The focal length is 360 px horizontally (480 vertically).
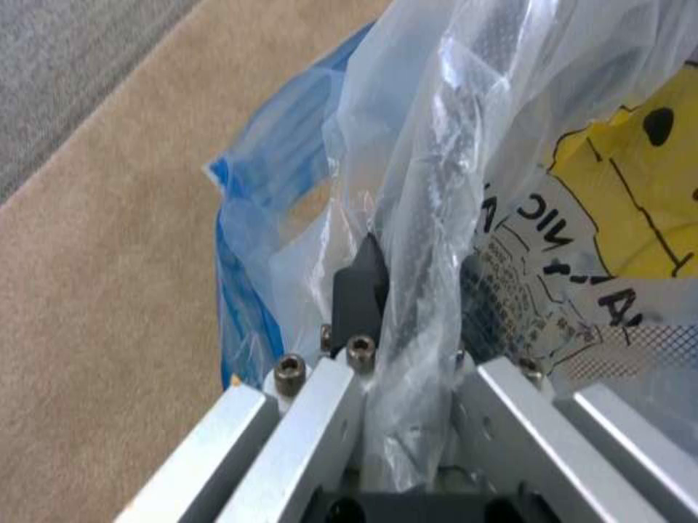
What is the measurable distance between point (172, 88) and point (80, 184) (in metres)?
0.163

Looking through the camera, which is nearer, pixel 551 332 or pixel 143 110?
pixel 551 332

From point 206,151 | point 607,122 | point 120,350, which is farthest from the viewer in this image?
point 206,151

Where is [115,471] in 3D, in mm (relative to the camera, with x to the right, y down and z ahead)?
(-258, 169, 385)

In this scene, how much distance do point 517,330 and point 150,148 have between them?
1.633 ft

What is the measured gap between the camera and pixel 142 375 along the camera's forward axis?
41.6cm

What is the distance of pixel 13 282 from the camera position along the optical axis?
0.423 meters

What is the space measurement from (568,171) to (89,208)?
0.535 metres

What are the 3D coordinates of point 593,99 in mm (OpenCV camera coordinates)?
(106, -54, 154)

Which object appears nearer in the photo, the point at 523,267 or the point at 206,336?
the point at 523,267

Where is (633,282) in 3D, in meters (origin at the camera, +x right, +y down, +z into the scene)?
(0.158, 0.007, 0.197)

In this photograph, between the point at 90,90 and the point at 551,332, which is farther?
the point at 90,90

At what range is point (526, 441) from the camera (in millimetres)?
74

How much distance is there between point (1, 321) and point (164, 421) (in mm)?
211

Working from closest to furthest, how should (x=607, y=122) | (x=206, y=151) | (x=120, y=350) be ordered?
1. (x=607, y=122)
2. (x=120, y=350)
3. (x=206, y=151)

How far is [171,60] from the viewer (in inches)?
21.43

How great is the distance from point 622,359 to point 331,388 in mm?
210

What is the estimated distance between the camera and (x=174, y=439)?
0.402 metres

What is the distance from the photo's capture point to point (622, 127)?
172 millimetres

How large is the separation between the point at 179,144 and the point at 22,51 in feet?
0.869

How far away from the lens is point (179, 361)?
0.426 metres

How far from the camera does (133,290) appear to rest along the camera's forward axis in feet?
1.447

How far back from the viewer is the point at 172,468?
0.069m
